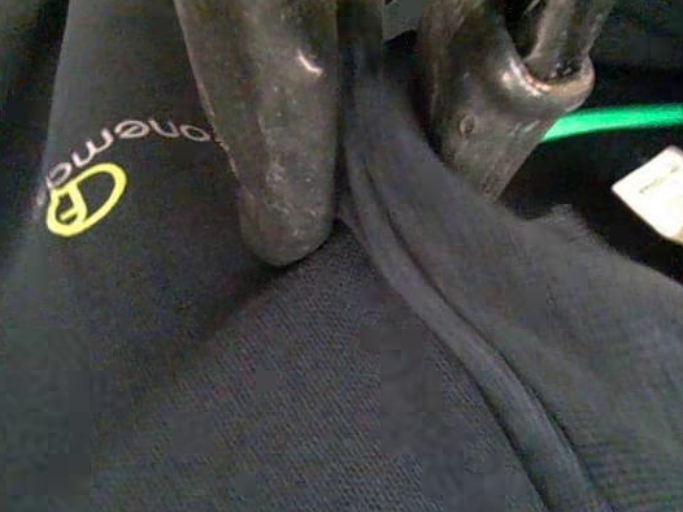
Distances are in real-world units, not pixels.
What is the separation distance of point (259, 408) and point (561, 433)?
46mm

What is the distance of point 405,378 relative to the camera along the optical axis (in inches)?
3.23

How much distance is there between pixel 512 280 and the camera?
0.07 metres

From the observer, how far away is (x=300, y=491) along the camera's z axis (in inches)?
2.95

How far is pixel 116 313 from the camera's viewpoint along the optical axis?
10.6cm

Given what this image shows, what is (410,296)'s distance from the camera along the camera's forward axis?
0.08 metres

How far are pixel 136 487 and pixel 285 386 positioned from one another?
29 mm

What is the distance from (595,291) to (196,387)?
0.214 ft

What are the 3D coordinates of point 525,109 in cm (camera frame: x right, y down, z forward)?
(2.2, -1.7, 6.1)

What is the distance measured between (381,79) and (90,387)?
7.8 cm

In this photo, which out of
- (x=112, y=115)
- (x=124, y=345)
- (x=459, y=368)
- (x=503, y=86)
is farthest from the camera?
(x=112, y=115)

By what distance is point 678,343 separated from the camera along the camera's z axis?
0.07 metres

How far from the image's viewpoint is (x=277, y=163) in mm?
65

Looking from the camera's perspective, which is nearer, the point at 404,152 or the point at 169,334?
the point at 404,152

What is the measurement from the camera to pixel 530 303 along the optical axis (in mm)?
70

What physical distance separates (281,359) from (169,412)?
2.1cm

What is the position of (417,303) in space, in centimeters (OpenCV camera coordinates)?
(1.2, 0.7, 7.8)

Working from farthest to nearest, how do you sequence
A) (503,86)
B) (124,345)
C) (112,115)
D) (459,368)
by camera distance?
(112,115) > (124,345) > (459,368) > (503,86)

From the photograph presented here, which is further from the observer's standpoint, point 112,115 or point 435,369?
point 112,115

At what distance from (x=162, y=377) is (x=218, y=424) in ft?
0.06

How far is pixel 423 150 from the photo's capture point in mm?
73

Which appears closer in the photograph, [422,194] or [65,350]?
[422,194]

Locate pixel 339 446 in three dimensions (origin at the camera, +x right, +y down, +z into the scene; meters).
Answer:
(0.000, 0.029, 0.078)
